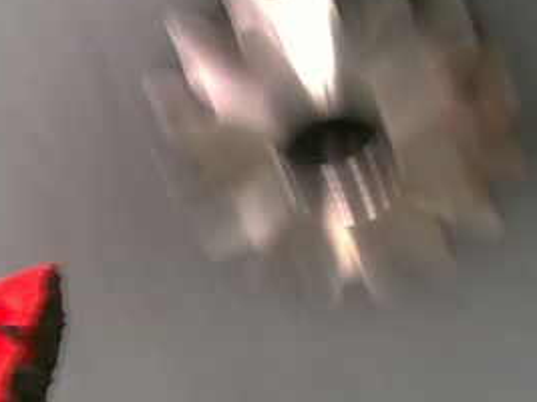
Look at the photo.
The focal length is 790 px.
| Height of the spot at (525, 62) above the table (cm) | 0.0 |
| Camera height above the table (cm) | 12.6 |
